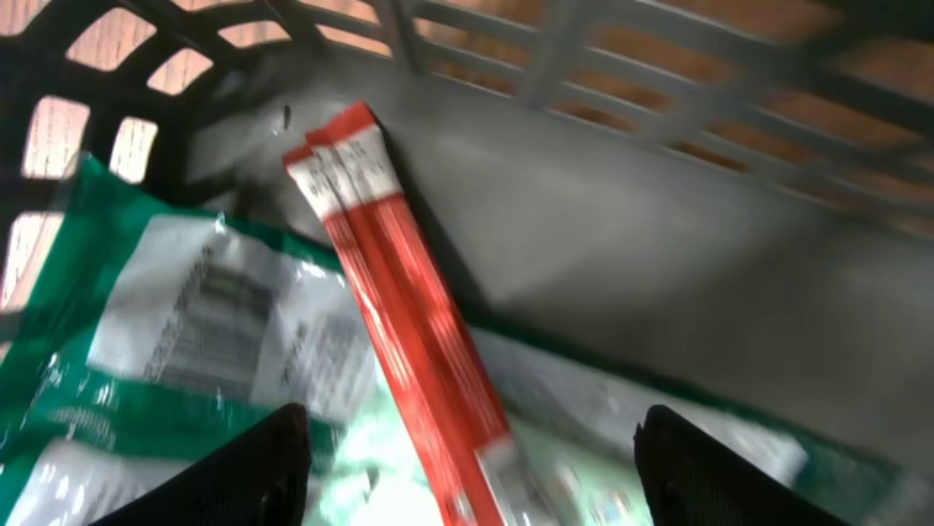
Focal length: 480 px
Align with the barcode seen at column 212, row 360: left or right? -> left
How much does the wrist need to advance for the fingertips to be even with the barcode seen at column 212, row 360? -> 45 mm
